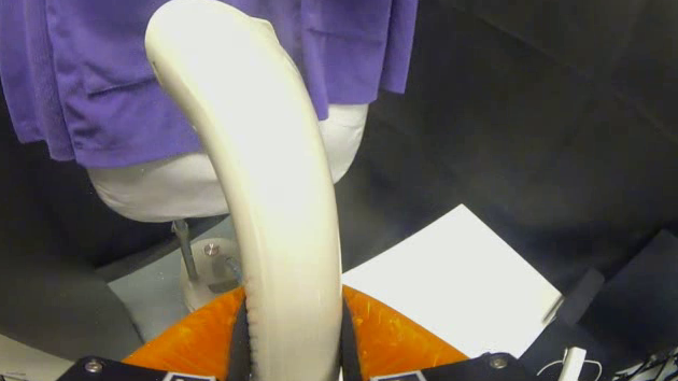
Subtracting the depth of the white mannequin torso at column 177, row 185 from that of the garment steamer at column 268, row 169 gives -22.6 cm.
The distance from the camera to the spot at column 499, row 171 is 76.6 cm.
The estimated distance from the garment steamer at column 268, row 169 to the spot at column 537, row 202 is 76.8 cm.
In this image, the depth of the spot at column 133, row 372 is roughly 6.7 cm.
